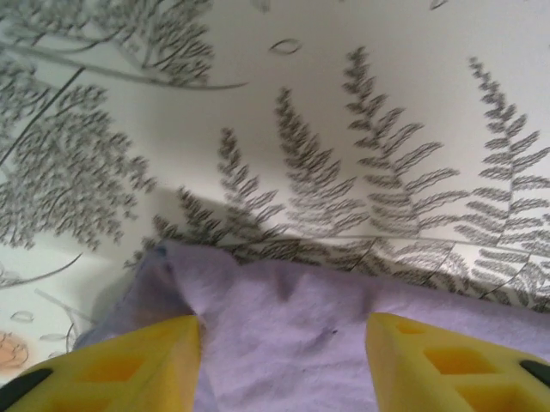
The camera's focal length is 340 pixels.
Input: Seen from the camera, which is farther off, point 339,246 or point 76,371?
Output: point 339,246
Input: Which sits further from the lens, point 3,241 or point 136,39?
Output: point 3,241
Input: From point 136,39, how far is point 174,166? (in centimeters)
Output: approx. 3.2 centimeters
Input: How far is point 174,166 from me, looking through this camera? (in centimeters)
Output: approx. 9.1 centimeters
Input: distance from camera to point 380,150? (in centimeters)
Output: approx. 9.0 centimeters
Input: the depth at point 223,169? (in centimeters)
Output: approx. 9.2 centimeters
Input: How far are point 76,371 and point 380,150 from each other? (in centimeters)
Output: approx. 8.5 centimeters
